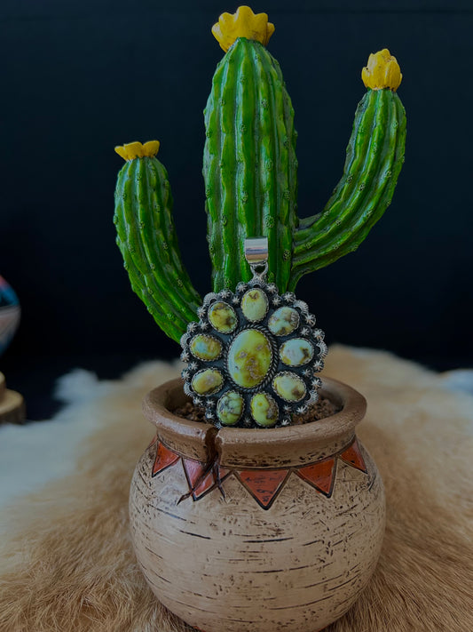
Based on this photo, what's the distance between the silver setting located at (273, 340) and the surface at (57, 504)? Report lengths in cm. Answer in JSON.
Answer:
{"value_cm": 15.4}
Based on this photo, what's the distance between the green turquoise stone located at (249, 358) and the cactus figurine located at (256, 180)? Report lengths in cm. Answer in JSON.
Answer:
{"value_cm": 7.4}
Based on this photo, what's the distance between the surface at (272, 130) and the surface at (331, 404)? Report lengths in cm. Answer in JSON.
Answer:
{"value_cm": 12.5}
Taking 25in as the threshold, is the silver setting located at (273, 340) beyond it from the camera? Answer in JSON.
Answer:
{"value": false}
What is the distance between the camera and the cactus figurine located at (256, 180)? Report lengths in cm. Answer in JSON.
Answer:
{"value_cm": 34.5}
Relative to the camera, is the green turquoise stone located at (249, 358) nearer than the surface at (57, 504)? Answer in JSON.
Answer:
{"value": true}
